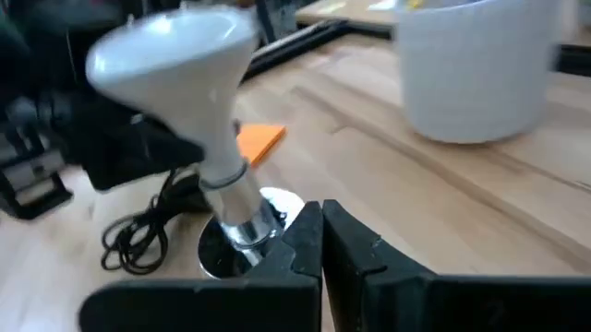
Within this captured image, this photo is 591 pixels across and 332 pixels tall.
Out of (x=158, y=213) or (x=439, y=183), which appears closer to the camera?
(x=439, y=183)

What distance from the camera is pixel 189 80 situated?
0.145 metres

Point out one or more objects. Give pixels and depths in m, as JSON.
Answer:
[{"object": "silvery fitting", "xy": [245, 242], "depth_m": 0.227}, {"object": "lightbulb", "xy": [186, 65], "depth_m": 0.140}]

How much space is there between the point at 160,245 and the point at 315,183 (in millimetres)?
170

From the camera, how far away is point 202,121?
0.552ft

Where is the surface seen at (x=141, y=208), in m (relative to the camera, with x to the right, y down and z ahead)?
(-0.190, 0.055, 0.366)

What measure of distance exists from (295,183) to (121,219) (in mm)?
224

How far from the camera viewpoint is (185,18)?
15.5cm

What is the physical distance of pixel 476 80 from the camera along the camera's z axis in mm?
222

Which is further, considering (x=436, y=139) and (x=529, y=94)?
(x=436, y=139)

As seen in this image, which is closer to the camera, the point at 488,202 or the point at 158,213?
the point at 488,202

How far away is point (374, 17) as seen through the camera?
692 mm

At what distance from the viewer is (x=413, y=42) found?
235 mm

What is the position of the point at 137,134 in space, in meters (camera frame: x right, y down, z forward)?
(-0.098, -0.019, 0.182)

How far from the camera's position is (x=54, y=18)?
0.614ft

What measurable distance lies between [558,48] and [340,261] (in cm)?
40.6

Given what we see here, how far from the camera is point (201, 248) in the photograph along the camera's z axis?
0.254 m

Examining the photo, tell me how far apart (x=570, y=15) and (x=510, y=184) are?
349 mm
